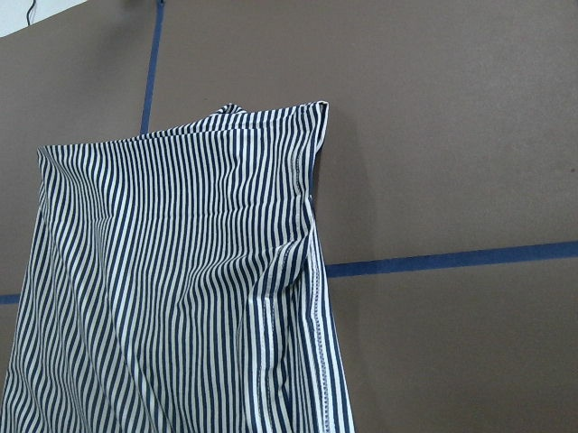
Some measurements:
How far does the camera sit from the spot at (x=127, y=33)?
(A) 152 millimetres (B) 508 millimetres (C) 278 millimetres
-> (B)
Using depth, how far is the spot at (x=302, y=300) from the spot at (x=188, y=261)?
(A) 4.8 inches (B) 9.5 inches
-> (A)
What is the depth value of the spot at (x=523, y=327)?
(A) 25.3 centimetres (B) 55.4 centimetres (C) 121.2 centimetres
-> (A)
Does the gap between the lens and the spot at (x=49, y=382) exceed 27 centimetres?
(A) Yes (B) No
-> (A)
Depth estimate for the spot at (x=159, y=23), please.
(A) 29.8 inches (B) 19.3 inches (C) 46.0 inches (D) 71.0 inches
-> (B)
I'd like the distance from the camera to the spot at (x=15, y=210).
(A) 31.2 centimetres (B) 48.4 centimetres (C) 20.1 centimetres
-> (B)
